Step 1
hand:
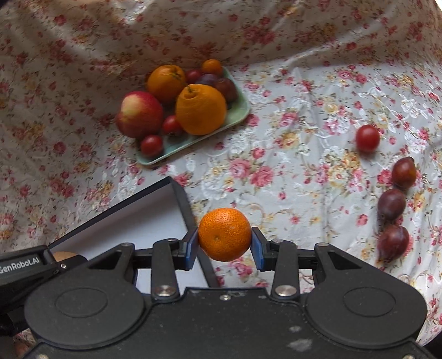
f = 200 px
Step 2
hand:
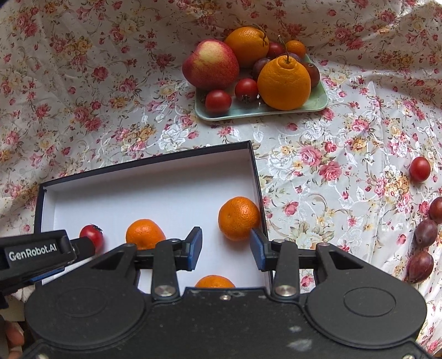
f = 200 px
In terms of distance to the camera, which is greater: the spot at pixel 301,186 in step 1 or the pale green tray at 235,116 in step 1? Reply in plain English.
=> Seen from the camera, of the spot at pixel 301,186 in step 1 and the pale green tray at 235,116 in step 1 the further one is the pale green tray at 235,116 in step 1.
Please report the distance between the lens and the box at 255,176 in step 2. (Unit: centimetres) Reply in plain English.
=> Along the camera's viewing axis, the box at 255,176 in step 2 is 18.1 cm out.
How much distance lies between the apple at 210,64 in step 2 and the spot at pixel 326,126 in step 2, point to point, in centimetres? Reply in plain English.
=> From the apple at 210,64 in step 2 to the spot at pixel 326,126 in step 2 it is 16.3 cm.
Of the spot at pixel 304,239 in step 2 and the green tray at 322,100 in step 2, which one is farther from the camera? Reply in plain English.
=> For the green tray at 322,100 in step 2 versus the spot at pixel 304,239 in step 2, the deeper object is the green tray at 322,100 in step 2.
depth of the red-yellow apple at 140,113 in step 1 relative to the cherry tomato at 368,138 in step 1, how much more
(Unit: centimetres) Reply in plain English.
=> Behind the cherry tomato at 368,138 in step 1, at a greater camera distance, sits the red-yellow apple at 140,113 in step 1, by 5.9 cm.
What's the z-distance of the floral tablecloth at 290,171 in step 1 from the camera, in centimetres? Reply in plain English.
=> The distance from the camera to the floral tablecloth at 290,171 in step 1 comes out to 22.9 cm.
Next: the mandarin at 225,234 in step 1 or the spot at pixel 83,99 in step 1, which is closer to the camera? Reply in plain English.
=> Of the mandarin at 225,234 in step 1 and the spot at pixel 83,99 in step 1, the shallower in depth is the mandarin at 225,234 in step 1.
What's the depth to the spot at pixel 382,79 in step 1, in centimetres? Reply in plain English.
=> In camera coordinates, the spot at pixel 382,79 in step 1 has a depth of 24.1 cm.
